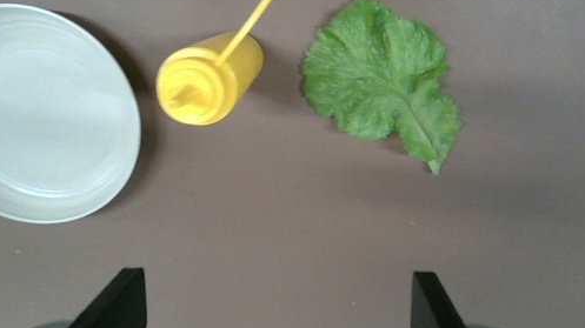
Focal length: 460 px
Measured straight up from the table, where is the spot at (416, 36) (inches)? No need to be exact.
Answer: 1
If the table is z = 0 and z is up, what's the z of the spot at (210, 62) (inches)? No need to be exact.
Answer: 6
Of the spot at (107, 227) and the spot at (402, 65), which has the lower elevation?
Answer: spot at (107, 227)
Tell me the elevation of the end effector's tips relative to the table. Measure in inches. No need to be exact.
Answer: 10
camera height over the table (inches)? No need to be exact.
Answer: 16
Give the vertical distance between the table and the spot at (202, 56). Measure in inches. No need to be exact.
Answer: 5
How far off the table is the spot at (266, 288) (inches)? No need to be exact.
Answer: 0
